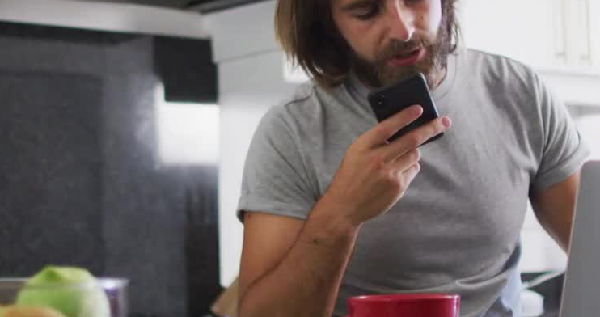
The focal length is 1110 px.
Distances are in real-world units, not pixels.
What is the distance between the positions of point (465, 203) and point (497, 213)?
5 cm

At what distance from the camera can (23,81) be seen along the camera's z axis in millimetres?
2311

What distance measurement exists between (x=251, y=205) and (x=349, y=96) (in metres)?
0.25

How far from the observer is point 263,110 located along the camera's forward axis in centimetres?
261

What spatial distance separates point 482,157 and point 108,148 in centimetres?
109

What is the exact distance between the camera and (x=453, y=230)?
59.3 inches

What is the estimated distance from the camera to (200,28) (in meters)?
2.56

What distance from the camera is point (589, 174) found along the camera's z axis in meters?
0.99

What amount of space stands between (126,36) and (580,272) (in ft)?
5.32

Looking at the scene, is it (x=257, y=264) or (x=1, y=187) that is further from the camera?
(x=1, y=187)

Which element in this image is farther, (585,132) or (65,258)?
(585,132)

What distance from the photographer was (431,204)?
152 centimetres

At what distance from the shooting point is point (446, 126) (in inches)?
47.4

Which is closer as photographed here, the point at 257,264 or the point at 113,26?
the point at 257,264

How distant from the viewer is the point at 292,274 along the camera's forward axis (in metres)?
1.35

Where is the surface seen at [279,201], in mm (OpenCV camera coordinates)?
(-27, 57, 1473)

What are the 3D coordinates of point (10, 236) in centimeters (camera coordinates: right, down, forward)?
(-59, 16, 228)

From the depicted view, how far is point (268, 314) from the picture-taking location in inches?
54.7

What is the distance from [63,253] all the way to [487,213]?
1.12 metres

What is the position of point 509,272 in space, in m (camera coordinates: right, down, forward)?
(0.29, 0.16, 1.54)

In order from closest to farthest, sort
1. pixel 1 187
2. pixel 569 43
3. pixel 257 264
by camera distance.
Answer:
pixel 257 264 → pixel 1 187 → pixel 569 43

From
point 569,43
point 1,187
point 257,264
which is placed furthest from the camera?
point 569,43

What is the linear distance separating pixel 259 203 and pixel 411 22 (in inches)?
12.6
